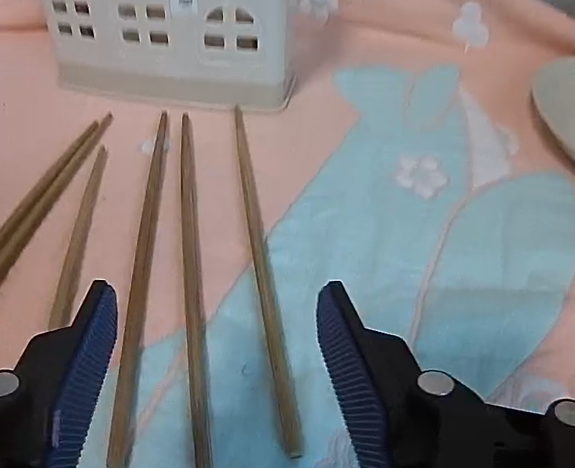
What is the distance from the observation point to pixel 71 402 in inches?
3.07

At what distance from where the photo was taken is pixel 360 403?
0.301 feet

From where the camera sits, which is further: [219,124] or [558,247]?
[219,124]

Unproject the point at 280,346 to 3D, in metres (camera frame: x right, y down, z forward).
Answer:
(-0.002, 0.050, 0.214)

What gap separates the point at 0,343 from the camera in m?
0.201

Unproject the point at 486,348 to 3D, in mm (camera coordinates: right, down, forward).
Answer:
(97, 56, 216)

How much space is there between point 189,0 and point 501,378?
0.913 ft

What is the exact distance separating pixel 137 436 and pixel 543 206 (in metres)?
0.265

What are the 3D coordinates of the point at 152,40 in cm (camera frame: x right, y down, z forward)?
(-9.0, -13.1, 30.2)

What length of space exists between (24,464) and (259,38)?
28.5 cm

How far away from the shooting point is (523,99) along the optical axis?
36.3 cm

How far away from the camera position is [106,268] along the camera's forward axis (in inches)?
9.35

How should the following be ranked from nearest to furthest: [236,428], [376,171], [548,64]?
[236,428], [376,171], [548,64]

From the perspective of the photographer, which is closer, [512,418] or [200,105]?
[512,418]

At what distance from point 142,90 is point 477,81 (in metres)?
0.279

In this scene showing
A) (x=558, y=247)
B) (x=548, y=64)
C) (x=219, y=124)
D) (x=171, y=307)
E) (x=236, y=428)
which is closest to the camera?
(x=236, y=428)

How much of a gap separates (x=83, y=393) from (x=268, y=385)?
0.125 m

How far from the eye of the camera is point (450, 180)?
0.298 meters

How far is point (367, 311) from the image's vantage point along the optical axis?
229 mm

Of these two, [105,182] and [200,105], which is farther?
[200,105]

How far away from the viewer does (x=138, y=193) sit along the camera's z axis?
27.6cm

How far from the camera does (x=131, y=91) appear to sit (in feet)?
1.105

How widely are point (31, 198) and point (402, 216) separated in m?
0.221
